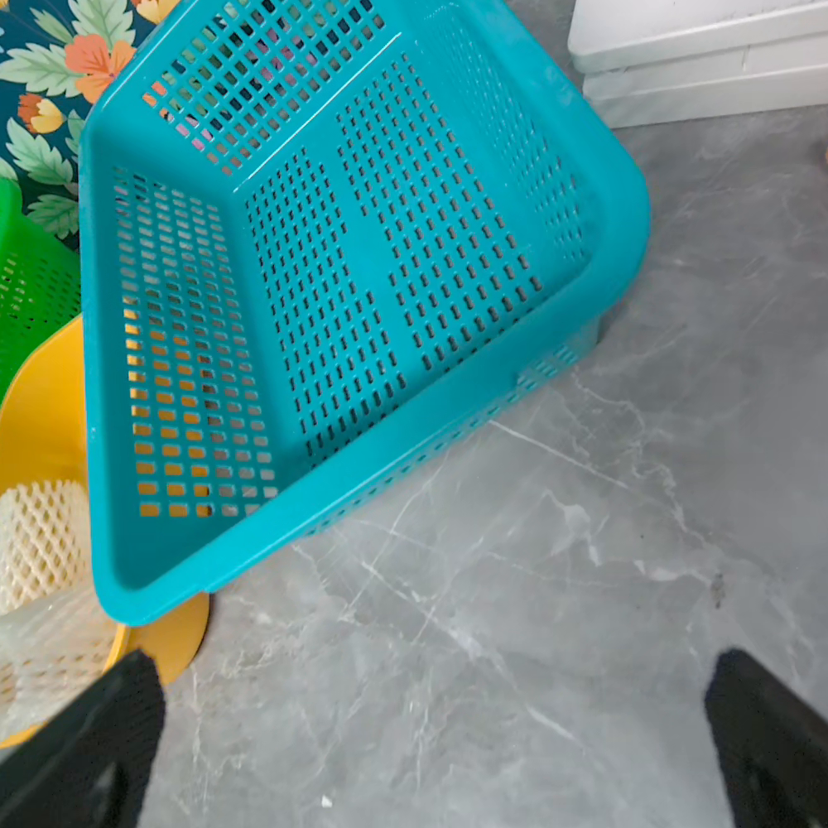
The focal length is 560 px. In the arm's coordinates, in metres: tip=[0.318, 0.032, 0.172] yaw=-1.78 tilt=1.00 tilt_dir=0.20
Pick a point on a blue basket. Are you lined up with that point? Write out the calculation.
Blue basket: at (363, 199)
Going straight down, the gripper lands at: (637, 655)
Offset right in the image: about -0.136 m
Offset up in the image: about 0.254 m
Image right, in the arm's axes = (cos(yaw), sin(yaw)) = (cos(-1.78), sin(-1.78)) = (-0.208, -0.978)
Image up, in the arm's axes = (-sin(yaw), cos(yaw)) = (0.978, -0.208)
Move = offset right * image right + offset up * image up = -0.136 * (-0.208, -0.978) + 0.254 * (0.978, -0.208) = (0.277, 0.080) m
New position = tip + move = (0.318, 0.032) + (0.277, 0.080) = (0.595, 0.112) m
Distance to move = sqrt(0.277^2 + 0.080^2) = 0.288 m
Lined up (within 0.02 m)? 0.288 >= 0.02, so no
